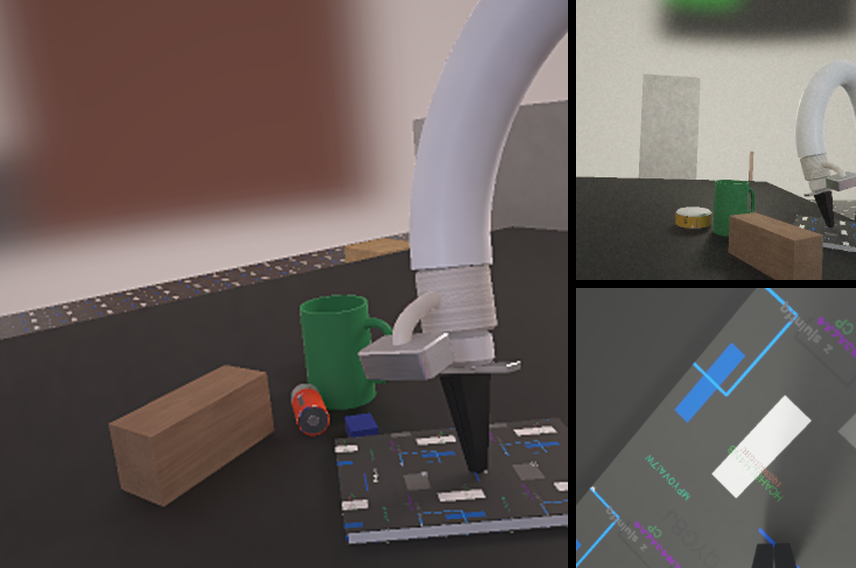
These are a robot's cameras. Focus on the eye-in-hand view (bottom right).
> how much further is the spot at pixel (x=622, y=408) than the book at pixel (x=840, y=448) from the cam
[cm]
3.8
> Depth estimate for the spot at pixel (x=688, y=484), please. [cm]
11.5
> From where this photo was taken, how far away is the spot at pixel (x=725, y=472)? [cm]
11.0
> please estimate depth for the spot at pixel (x=673, y=531)
[cm]
11.9
> please estimate depth for the spot at pixel (x=676, y=347)
[cm]
12.4
> does the spot at pixel (x=621, y=324) sit further than 5.4 cm away from the lens
True or false?
True
> Estimate the camera's range to the spot at pixel (x=661, y=339). [cm]
12.6
> Any idea how far the spot at pixel (x=622, y=408) is from the spot at pixel (x=673, y=531)? [cm]
4.9
